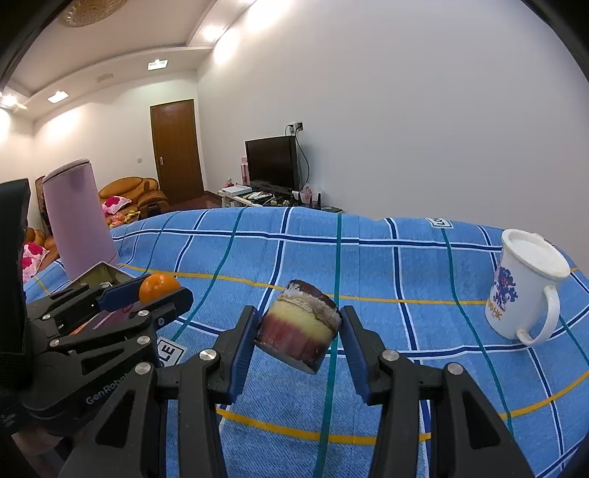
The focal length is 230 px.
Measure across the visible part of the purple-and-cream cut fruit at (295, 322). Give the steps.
Physical size ≈ 3.3 cm
Edge pixels: (268, 309), (331, 341)
Apparent size = √((331 − 268)² + (341 − 309)²) = 71 px
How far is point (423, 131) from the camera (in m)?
0.91
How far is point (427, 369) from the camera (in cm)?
6.6
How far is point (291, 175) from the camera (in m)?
1.71
